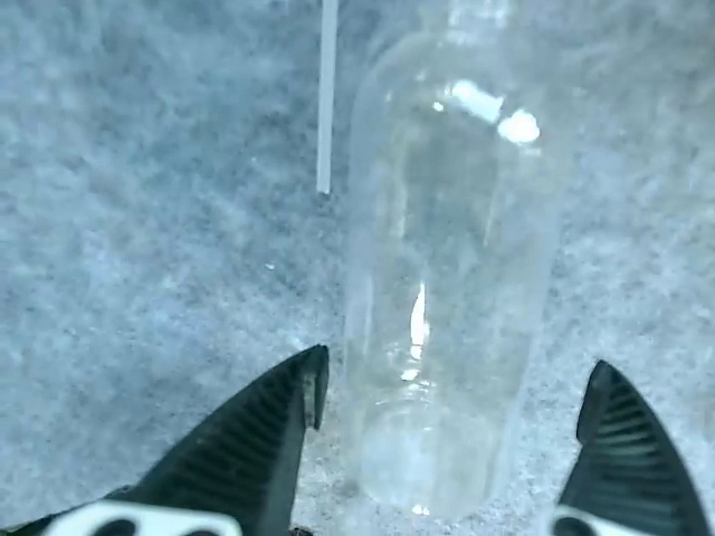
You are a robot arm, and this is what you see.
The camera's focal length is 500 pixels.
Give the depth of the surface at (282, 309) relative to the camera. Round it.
The z-distance from the camera to the surface at (282, 309) is 0.14 meters.
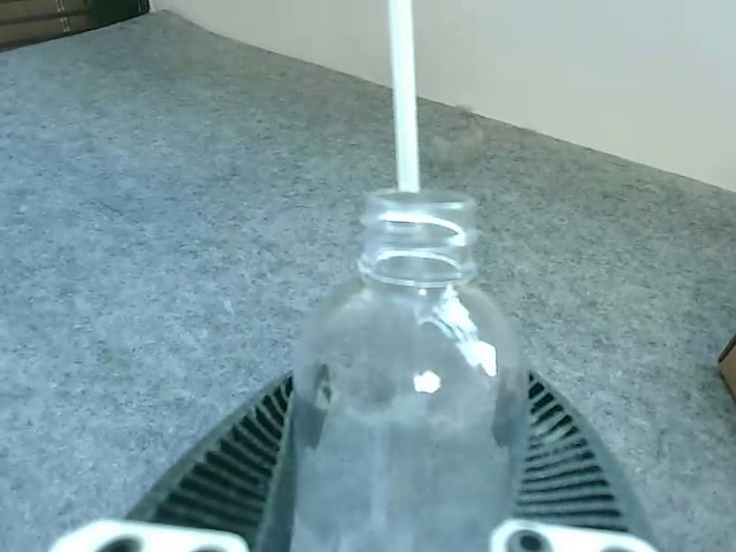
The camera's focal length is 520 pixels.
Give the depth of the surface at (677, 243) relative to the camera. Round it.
The z-distance from the camera to the surface at (677, 243) is 0.33 meters.
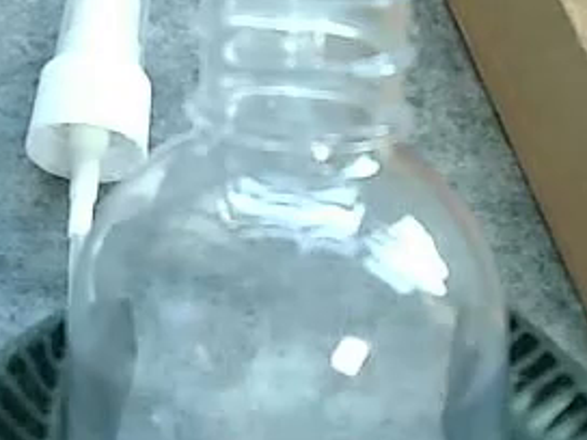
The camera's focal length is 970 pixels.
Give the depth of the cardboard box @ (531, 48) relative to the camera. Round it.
The z-distance from the camera to the cardboard box @ (531, 48) is 0.20 meters.
